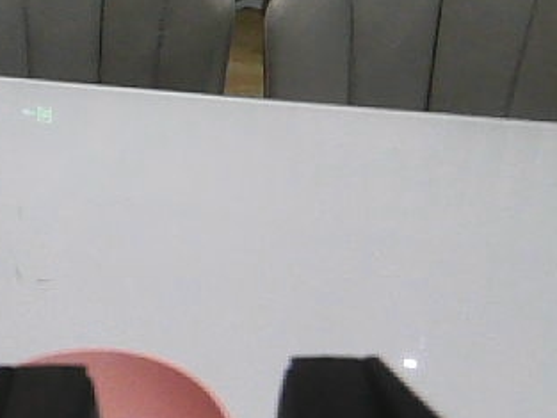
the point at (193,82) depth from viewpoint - 1.31 metres
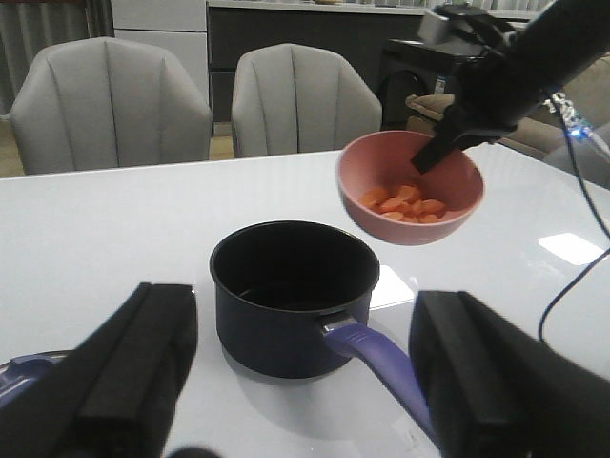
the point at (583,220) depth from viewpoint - 0.79 metres
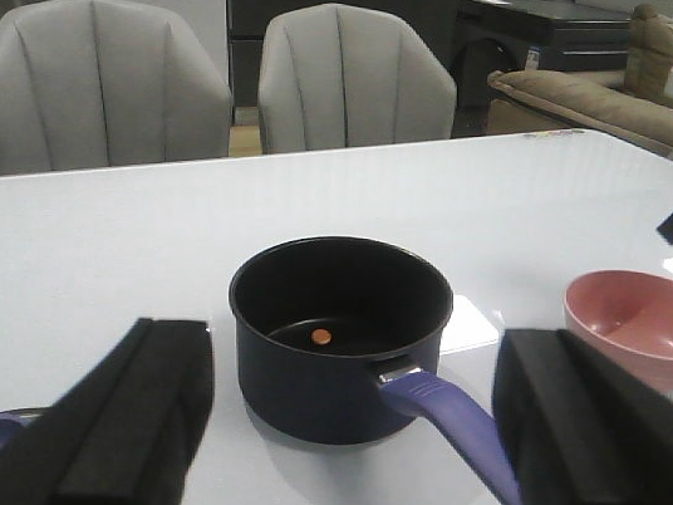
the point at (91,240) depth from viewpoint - 0.70 metres
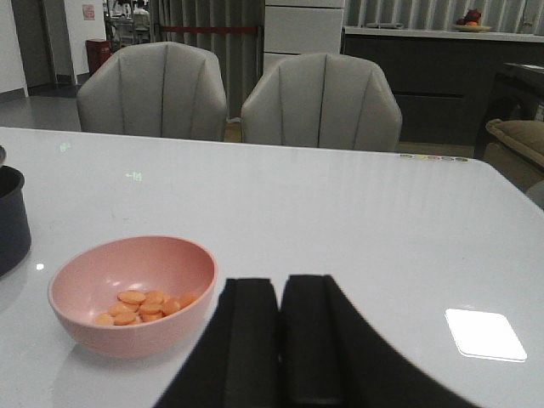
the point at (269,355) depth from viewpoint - 0.08 metres
